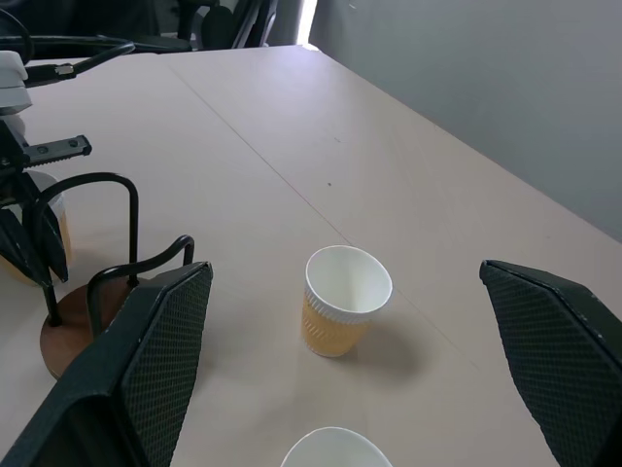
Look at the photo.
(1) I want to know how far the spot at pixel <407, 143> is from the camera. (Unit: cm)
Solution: That's 70.5 cm.
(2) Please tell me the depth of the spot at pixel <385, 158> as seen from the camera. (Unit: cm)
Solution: Estimated at 63.6 cm.
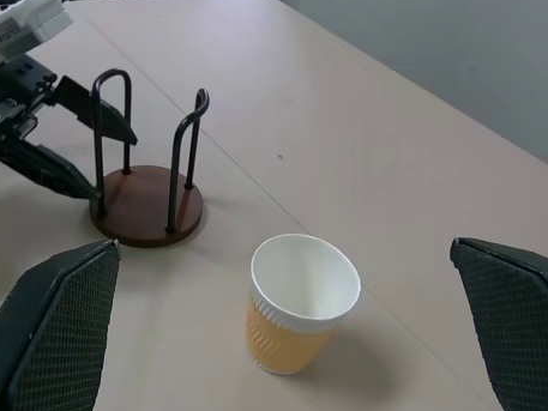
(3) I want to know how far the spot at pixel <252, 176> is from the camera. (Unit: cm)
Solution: That's 49.9 cm.
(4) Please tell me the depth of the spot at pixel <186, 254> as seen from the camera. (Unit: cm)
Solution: Estimated at 39.9 cm.
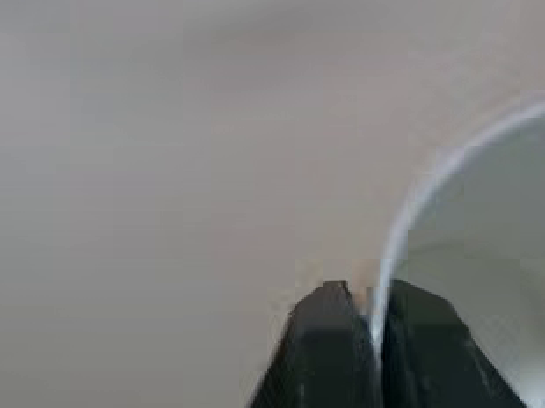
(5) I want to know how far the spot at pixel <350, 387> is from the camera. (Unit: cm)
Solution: That's 6.7 cm.
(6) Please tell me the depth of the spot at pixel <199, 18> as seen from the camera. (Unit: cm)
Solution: Estimated at 17.3 cm.
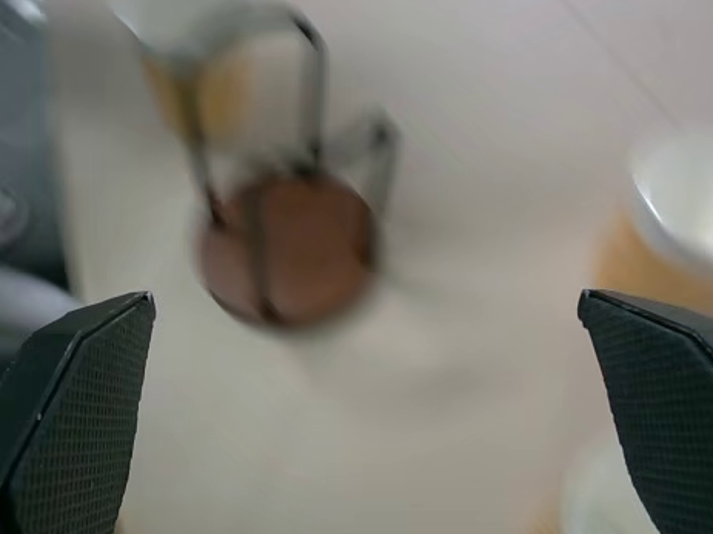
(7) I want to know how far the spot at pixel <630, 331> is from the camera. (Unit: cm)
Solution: That's 9.3 cm.
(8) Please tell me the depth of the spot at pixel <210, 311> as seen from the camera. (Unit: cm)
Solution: Estimated at 31.6 cm.
